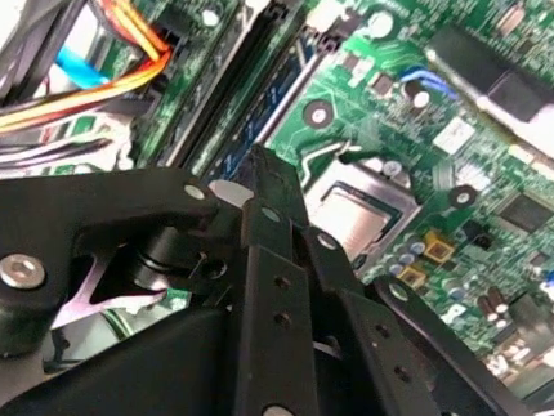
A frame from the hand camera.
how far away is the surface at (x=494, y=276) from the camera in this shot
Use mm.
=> 254 mm
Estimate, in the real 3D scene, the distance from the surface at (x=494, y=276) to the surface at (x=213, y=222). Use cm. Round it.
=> 18 cm
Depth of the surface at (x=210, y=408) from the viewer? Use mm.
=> 71 mm
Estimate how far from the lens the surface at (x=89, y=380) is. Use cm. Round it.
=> 6 cm
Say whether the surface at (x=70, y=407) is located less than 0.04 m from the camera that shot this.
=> Nope
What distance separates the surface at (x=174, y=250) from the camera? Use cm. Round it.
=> 11 cm
